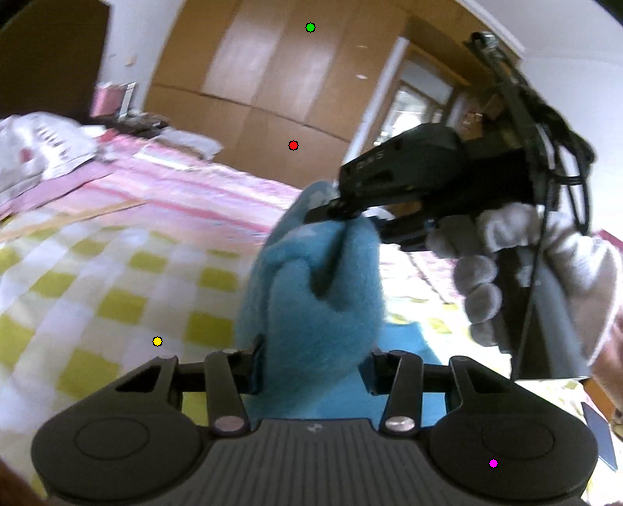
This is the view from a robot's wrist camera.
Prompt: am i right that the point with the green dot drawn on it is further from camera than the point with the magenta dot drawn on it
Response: yes

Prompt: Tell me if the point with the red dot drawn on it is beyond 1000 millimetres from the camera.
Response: yes

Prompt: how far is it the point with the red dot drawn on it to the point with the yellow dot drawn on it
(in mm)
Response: approx. 2008 millimetres

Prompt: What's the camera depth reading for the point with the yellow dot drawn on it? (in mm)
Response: approx. 270 millimetres

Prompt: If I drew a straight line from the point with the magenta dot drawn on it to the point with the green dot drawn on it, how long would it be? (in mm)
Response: approx. 2336 millimetres

